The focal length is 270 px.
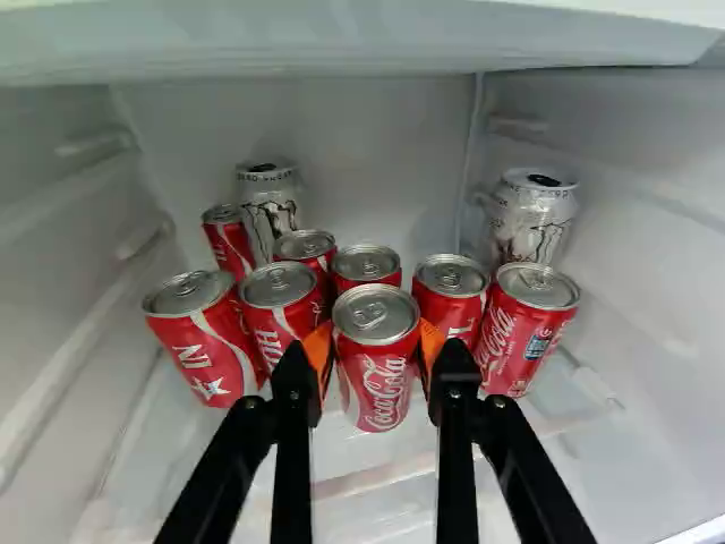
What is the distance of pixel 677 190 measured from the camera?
0.163 metres

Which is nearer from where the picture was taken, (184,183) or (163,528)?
(163,528)

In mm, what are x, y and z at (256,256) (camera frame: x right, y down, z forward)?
(-115, -26, 263)

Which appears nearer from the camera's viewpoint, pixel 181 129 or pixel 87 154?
pixel 87 154

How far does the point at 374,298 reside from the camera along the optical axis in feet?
0.554

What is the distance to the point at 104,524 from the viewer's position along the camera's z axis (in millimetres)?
157

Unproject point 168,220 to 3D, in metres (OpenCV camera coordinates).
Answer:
(-0.231, -0.070, 0.301)

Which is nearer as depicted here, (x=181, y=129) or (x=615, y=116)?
(x=615, y=116)

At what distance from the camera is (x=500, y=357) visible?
0.662ft

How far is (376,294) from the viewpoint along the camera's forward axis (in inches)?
6.78

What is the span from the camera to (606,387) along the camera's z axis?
0.230m

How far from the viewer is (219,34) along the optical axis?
0.208 feet

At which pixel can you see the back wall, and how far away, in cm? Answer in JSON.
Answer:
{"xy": [374, 160], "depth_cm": 32.8}

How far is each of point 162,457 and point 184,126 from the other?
299mm

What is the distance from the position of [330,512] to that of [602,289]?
0.263 metres

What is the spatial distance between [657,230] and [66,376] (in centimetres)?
39.4

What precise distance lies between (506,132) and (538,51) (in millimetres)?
246

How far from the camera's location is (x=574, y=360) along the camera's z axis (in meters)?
0.256
